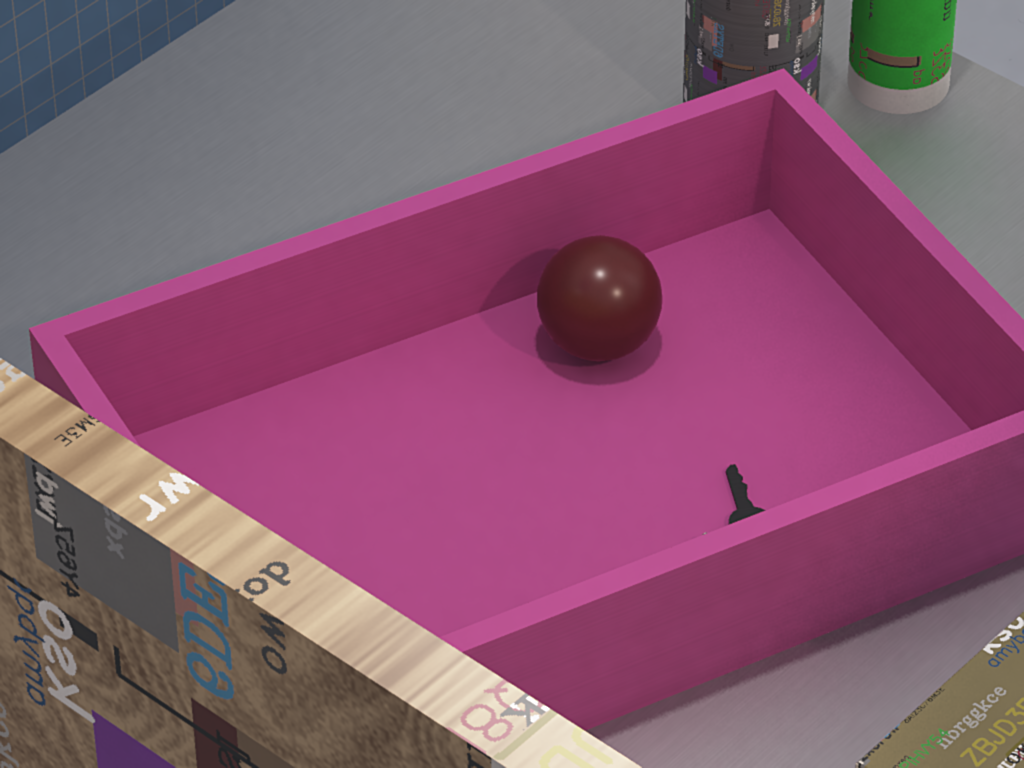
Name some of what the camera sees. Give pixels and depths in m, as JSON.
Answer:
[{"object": "ball", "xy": [599, 298], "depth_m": 1.781}]

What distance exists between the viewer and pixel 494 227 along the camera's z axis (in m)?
1.816

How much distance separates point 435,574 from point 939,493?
0.219 metres

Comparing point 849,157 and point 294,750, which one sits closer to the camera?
point 294,750

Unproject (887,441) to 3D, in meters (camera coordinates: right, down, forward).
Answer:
(0.167, 0.026, 1.780)

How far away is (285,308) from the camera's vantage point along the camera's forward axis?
178.2 centimetres

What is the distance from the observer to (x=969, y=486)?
5.522ft

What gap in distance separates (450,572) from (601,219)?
0.212 metres

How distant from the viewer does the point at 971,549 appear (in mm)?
1711

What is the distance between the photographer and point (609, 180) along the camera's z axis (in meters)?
1.834

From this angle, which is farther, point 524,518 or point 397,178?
point 397,178

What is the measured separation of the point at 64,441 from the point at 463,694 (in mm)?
130

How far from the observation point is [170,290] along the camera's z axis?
1748 mm

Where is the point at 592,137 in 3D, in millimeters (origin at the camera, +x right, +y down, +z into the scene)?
(37, -112, 1825)

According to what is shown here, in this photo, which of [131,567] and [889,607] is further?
[889,607]

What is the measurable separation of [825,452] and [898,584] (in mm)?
96

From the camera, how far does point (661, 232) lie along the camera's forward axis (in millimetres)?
1872

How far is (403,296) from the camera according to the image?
1.814m
